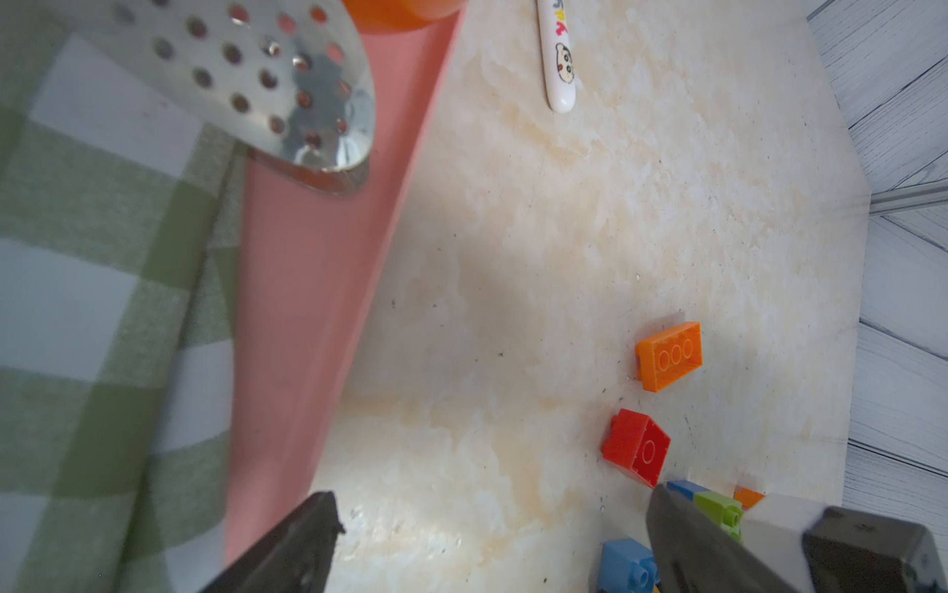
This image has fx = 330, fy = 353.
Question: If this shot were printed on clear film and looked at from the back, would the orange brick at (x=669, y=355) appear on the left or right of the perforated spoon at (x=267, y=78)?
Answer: left

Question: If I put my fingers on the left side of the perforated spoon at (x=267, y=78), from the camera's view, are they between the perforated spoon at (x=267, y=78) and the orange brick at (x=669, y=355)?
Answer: no

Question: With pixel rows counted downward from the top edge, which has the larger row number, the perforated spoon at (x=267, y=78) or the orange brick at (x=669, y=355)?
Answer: the orange brick

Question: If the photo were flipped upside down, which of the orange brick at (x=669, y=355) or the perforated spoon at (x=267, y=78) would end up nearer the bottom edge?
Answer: the perforated spoon

